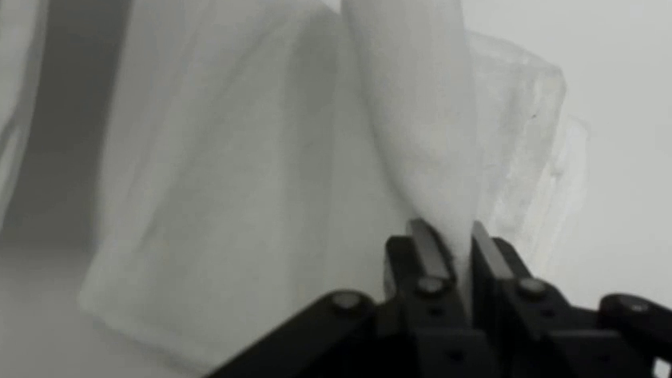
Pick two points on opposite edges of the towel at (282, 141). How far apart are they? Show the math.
True span ≈ 18.3 cm
Opposite edges: (130, 190), (539, 59)
Span in pixels = √((539 - 130)² + (190 - 59)²) = 429 px
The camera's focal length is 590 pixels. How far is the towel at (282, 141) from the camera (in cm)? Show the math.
Distance from the camera = focal length · true span / span in pixels = 590 · 18.3 / 429 = 25.2 cm
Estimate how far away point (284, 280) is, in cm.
23.6
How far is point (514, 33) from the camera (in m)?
0.270
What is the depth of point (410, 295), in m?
0.126
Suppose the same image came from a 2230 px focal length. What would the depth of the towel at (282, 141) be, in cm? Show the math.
Distance from the camera = focal length · true span / span in pixels = 2230 · 18.3 / 429 = 95.1 cm
